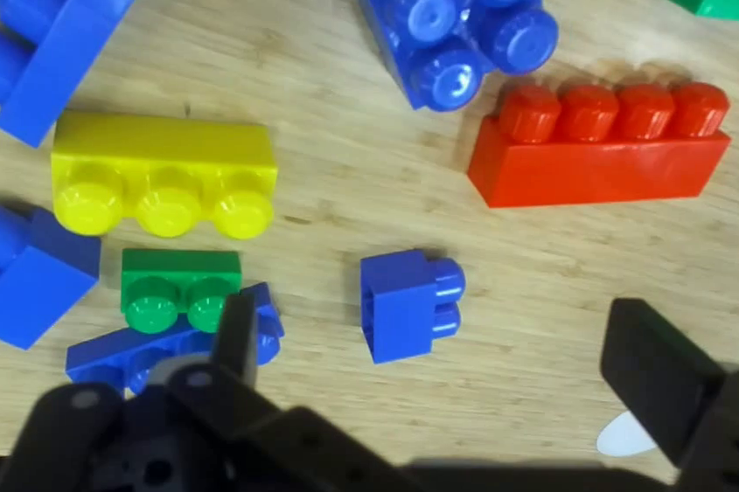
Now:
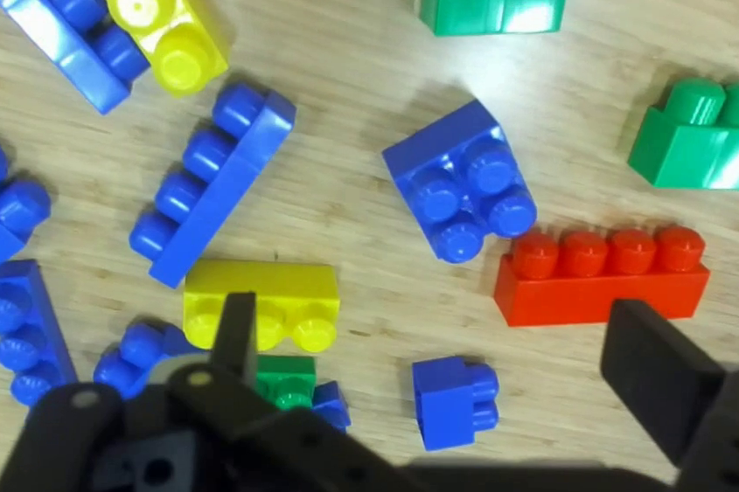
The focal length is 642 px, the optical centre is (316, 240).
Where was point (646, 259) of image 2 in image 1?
[661, 121]
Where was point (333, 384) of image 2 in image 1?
[263, 287]
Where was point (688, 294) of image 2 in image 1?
[701, 167]
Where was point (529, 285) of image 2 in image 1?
[520, 151]
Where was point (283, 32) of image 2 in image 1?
out of view
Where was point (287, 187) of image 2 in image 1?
[201, 1]
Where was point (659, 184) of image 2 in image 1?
[702, 13]
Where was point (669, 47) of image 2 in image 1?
out of view
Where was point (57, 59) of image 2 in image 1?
out of view
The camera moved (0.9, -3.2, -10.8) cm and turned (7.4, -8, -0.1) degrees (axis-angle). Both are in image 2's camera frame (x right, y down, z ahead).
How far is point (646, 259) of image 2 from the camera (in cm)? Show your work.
In image 1: (661, 121)
Lens distortion: small
Corrected for the turn = (661, 121) rotated by (-7.4, 8, 0.1) degrees = (780, 199)
Disparity in x = 780 − 646 = 134 px
Pixels from centre = 780 − 316 = 464 px
Depth = (focal length × move right − pixels from centre × move ahead) / disparity = (642 × 0.9 − 464 × (-10.8)) / 134 = (577.8 − (-5011.2)) / 134 = 5589 / 134 = 41.7 cm
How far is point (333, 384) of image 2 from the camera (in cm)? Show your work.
In image 1: (263, 287)
Lens distortion: small
Corrected for the turn = (263, 287) rotated by (-7.4, 8, 0.1) degrees = (353, 372)
Disparity in x = 353 − 333 = 20 px
Pixels from centre = 353 − 316 = 37 px
Depth = (focal length × move right − pixels from centre × move ahead) / disparity = (642 × 0.9 − 37 × (-10.8)) / 20 = (577.8 − (-399.6)) / 20 = 977.4 / 20 = 48.9 cm
